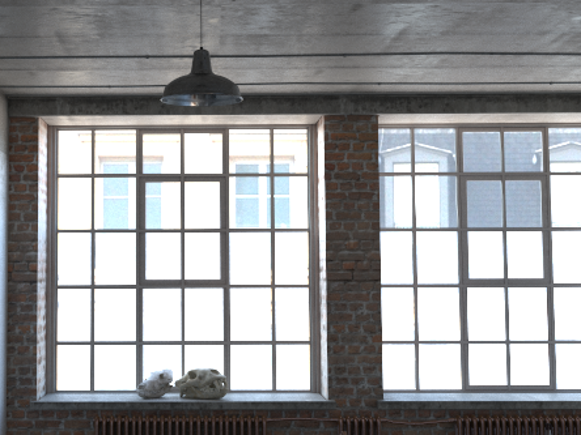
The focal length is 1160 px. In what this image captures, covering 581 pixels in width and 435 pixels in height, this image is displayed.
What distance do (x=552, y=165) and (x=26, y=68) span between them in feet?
19.4

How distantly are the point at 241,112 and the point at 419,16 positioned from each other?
378cm

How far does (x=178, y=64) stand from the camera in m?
9.93

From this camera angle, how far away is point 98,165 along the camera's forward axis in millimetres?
12463

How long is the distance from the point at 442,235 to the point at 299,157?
176cm

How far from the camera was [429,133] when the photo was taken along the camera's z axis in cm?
1275

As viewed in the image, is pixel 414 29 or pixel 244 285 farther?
pixel 244 285

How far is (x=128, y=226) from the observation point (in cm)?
1246

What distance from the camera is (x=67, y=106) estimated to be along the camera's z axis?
11603 millimetres

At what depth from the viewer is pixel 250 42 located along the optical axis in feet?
29.7

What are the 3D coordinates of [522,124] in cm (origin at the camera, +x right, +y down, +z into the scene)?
(249, -101, 1276)

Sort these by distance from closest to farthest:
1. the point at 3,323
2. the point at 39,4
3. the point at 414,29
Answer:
the point at 39,4, the point at 414,29, the point at 3,323

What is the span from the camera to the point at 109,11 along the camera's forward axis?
7846mm

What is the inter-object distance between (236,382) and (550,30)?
5422mm

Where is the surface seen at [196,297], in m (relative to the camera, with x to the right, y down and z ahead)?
(-1.01, 0.86, 12.47)

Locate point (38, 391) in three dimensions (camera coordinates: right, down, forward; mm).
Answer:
(-2553, 1767, 11672)

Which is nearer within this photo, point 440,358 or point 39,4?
point 39,4

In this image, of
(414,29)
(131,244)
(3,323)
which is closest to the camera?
(414,29)

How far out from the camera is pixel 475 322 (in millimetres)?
12685

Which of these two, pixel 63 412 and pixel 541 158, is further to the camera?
pixel 541 158

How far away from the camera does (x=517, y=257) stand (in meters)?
12.8

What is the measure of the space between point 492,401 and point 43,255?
188 inches

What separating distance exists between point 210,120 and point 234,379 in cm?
277
